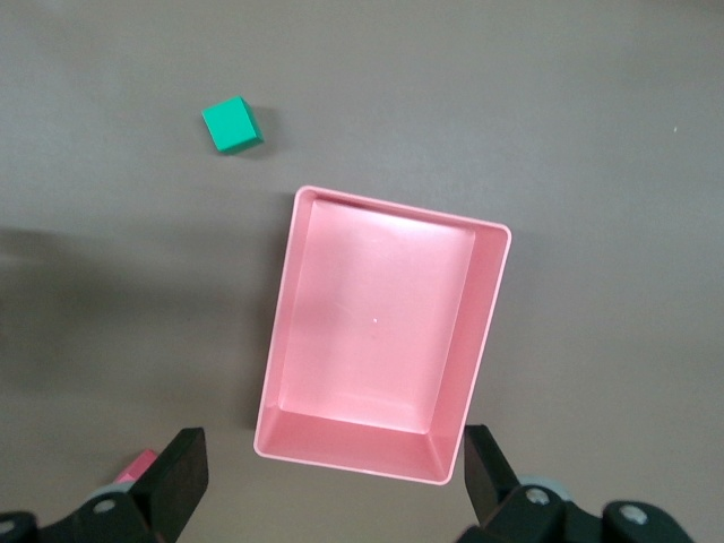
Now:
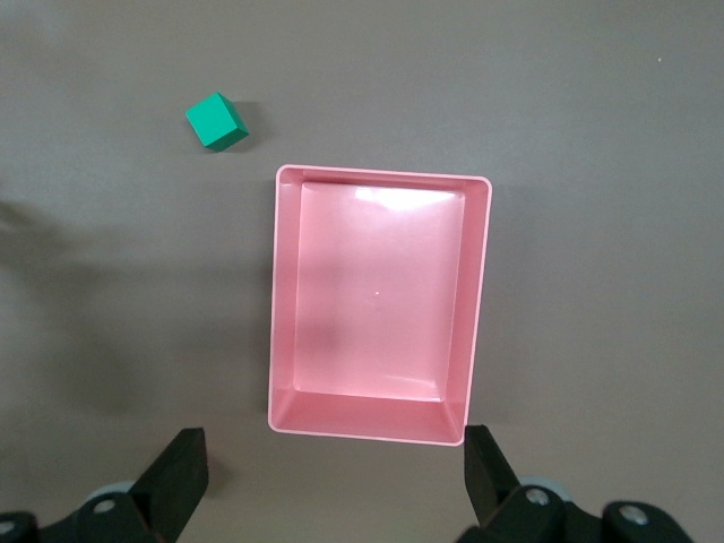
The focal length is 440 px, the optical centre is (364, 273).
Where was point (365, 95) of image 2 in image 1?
[391, 120]
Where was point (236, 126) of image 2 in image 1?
[255, 134]
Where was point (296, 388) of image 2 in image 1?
[280, 407]
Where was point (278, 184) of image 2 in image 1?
[297, 204]
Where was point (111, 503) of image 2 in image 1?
on the gripper
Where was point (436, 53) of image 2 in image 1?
[466, 89]
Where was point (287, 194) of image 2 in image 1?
[303, 213]
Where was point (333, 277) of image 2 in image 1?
[333, 299]
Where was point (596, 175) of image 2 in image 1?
[602, 231]
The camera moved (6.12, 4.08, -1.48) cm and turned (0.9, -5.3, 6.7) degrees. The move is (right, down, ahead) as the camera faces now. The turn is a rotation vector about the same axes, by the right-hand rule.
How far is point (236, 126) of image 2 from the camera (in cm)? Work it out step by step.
In image 1: (255, 134)
Lens distortion: small
Corrected for the turn = (255, 134) rotated by (-0.9, 5.3, -6.7) degrees = (283, 155)
Shift in x = 283 - 236 = 47 px
Pixels from centre = 283 - 364 = -81 px
Depth = (focal length * move right - pixels from centre * move ahead) / shift = (440 * 6.12 - (-81) * (-1.48)) / 47 = (2692.8 - 119.88) / 47 = 2572.92 / 47 = 54.7 cm
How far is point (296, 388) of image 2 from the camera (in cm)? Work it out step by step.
In image 1: (280, 407)
Lens distortion: small
Corrected for the turn = (280, 407) rotated by (-0.9, 5.3, -6.7) degrees = (338, 419)
Shift in x = 338 - 296 = 42 px
Pixels from centre = 338 - 364 = -26 px
Depth = (focal length * move right - pixels from centre * move ahead) / shift = (440 * 6.12 - (-26) * (-1.48)) / 42 = (2692.8 - 38.48) / 42 = 2654.32 / 42 = 63.2 cm
